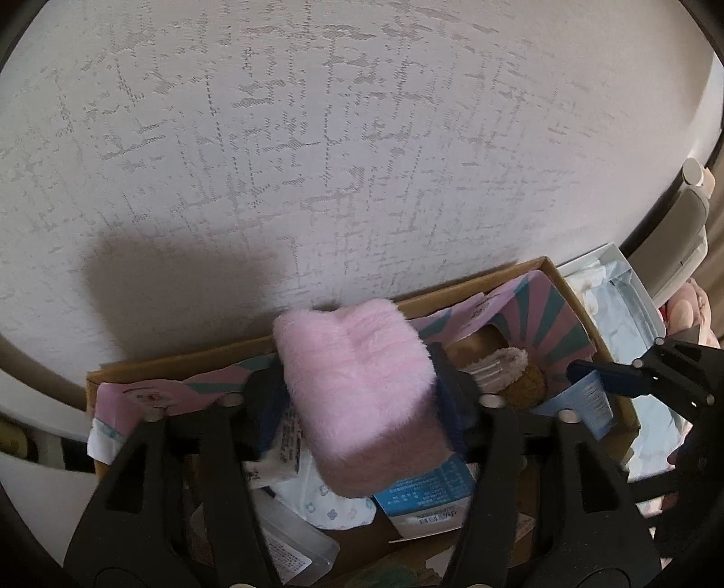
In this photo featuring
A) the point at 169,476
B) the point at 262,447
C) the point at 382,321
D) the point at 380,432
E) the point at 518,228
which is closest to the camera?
the point at 169,476

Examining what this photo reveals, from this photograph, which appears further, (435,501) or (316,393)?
(435,501)

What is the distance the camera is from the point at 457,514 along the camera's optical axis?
0.114m

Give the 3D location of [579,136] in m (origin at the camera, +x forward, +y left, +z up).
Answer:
(0.106, -0.124, 0.083)

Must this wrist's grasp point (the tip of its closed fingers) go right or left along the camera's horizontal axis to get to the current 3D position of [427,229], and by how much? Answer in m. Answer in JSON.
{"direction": "right", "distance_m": 0.032}

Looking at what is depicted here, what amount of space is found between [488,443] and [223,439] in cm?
7.1

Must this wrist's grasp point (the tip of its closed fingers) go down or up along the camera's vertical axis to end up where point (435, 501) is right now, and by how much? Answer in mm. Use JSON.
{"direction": "down", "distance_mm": 89}

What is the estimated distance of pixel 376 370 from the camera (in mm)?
101

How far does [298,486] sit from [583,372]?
8.31 inches

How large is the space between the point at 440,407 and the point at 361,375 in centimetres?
3.1

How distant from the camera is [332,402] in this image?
9.0 cm

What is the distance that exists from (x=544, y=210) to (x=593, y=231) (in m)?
0.169

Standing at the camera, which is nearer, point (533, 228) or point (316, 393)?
point (316, 393)

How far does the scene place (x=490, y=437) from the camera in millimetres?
63

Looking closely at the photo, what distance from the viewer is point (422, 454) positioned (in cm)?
9.0

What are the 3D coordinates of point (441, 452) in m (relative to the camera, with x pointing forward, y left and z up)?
(0.092, -0.032, -0.065)

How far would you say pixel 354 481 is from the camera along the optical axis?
3.21 inches

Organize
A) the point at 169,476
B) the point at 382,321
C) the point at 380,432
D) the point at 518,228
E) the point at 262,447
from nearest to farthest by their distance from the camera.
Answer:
the point at 169,476 → the point at 262,447 → the point at 380,432 → the point at 382,321 → the point at 518,228

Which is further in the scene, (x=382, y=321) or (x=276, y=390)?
(x=382, y=321)

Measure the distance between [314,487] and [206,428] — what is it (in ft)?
0.291

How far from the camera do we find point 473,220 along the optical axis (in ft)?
0.449

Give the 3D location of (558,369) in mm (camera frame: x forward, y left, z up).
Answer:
(195, -175, -76)

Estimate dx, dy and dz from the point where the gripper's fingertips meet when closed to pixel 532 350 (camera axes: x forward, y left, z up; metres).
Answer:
(0.092, -0.162, -0.028)

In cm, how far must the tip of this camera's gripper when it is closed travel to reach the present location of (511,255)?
14.0

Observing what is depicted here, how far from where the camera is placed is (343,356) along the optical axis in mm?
104

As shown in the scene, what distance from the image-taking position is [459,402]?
78 mm

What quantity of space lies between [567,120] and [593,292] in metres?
0.380
